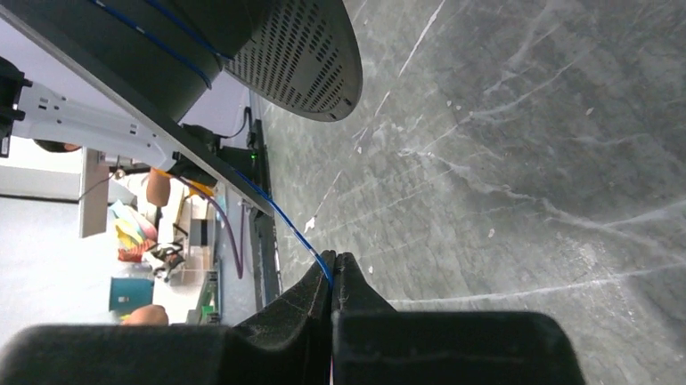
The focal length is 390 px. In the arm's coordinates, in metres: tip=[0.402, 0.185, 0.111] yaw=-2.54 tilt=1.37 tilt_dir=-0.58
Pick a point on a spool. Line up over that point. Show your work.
Spool: pixel (298, 53)
Spot straight below the gripper: (517, 272)
Error right in the picture ≈ -0.004 m
Error up in the picture ≈ 0.089 m
Picture right, in the arm's axes = (cos(yaw), sin(yaw)) = (cos(-2.54), sin(-2.54)) = (-0.824, -0.566)
Picture up, in the arm's axes = (-sin(yaw), cos(yaw)) = (0.566, -0.824)
Move = error right × picture right + error up × picture up = -0.004 × (-0.824, -0.566) + 0.089 × (0.566, -0.824) = (0.054, -0.071) m
New position = tip + move = (0.402, 0.185) + (0.054, -0.071) = (0.456, 0.114) m
Length of the move = √(0.054² + (-0.071)²) = 0.089 m
Already lined up (within 0.02 m)? 0.089 ≥ 0.02, so no
